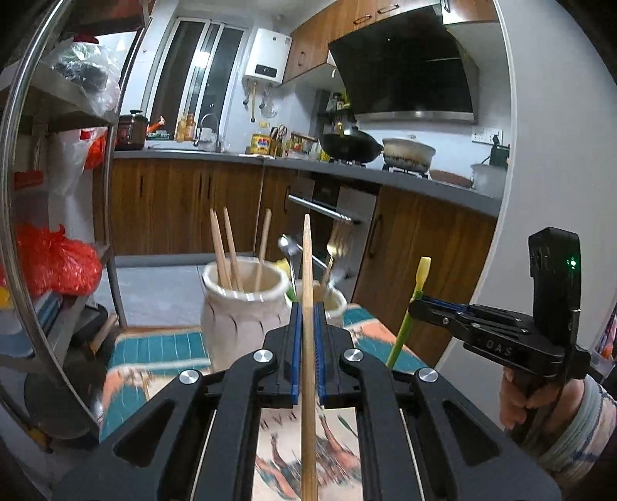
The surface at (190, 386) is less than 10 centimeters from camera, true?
Yes.
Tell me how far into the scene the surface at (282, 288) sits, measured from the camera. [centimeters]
I'd estimate 21.3 centimeters.
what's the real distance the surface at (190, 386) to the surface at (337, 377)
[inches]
The distance is about 1.9 inches.
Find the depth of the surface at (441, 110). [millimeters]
Looks like 907 millimeters.
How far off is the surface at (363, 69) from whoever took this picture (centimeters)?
I'd say 109.7 centimeters.
